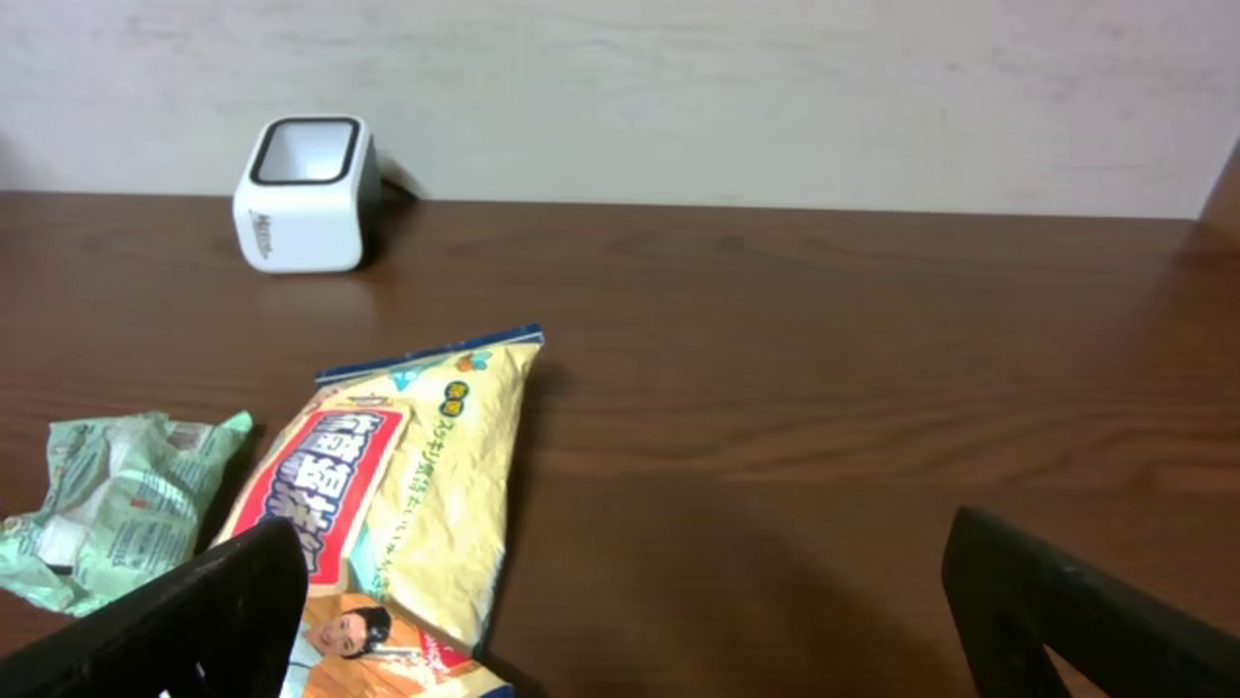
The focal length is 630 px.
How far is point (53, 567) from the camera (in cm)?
22.1
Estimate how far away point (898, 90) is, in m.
0.530
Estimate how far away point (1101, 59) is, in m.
0.514
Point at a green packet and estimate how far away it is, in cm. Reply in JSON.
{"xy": [136, 466], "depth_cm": 25.6}
